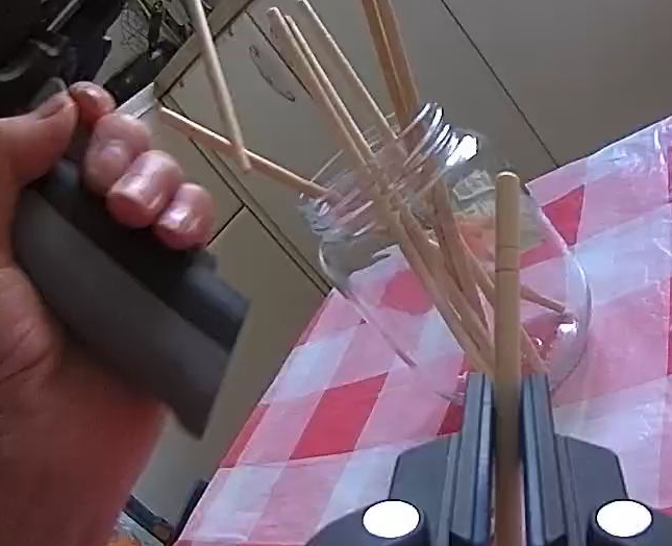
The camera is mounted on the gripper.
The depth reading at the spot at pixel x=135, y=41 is 192.7 centimeters.
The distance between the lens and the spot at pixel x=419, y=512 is 8.1 centimeters.
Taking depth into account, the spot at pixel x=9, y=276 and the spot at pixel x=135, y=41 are 199.5 centimeters apart.
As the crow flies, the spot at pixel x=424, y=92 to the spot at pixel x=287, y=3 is 31.4 centimeters.
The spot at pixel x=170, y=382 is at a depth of 16.9 centimeters.
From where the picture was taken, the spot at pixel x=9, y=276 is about 16.3 centimeters away.
